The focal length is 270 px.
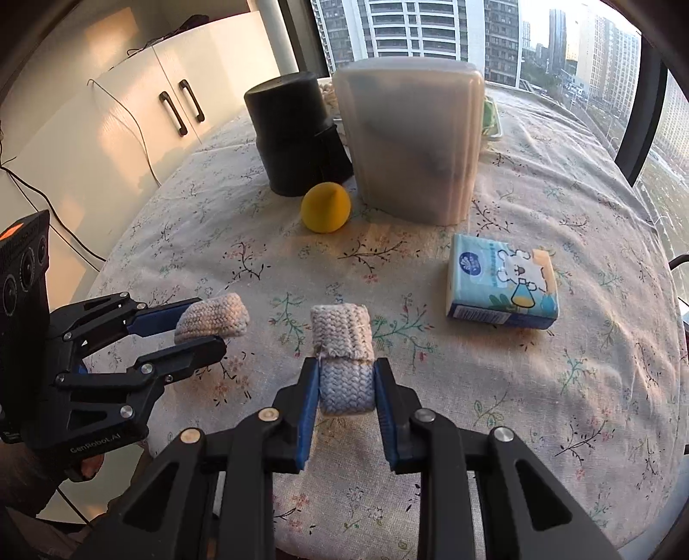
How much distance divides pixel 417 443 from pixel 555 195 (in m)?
0.29

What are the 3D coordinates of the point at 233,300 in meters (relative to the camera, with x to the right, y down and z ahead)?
(-0.065, 0.001, 0.144)

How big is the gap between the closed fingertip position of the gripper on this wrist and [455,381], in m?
0.07

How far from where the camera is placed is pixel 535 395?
123mm

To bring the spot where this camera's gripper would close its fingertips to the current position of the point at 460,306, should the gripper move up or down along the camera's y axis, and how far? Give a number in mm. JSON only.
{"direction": "up", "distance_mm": 32}

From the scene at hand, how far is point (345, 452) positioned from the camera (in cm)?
13.2

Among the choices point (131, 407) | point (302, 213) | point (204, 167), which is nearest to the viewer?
point (131, 407)

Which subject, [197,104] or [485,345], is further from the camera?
[197,104]

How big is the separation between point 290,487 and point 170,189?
438 millimetres

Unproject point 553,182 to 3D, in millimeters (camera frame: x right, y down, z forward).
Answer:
(236, -132, 208)

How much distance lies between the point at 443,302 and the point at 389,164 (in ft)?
0.35

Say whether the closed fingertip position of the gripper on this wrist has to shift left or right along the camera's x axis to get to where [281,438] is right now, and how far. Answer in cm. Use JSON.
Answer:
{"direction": "left", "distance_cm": 2.0}

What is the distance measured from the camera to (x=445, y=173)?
16.1 centimetres

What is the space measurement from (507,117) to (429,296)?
38.7 cm

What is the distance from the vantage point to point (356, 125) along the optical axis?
156 mm

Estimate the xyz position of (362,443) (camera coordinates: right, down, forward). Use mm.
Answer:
(10, 81, 133)

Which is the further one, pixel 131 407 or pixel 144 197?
pixel 144 197

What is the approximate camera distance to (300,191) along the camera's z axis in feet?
0.80

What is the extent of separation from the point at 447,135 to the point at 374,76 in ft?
0.20

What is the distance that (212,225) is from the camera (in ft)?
0.83

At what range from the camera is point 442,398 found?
138mm

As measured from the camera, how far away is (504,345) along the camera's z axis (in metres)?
0.14

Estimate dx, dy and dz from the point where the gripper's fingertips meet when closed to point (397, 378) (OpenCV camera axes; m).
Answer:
(0.030, 0.010, 0.020)

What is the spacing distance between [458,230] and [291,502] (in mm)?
226

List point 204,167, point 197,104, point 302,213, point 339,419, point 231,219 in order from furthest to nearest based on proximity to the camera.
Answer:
point 197,104 → point 204,167 → point 231,219 → point 302,213 → point 339,419

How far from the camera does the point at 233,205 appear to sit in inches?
10.40

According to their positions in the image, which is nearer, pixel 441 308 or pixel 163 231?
pixel 441 308
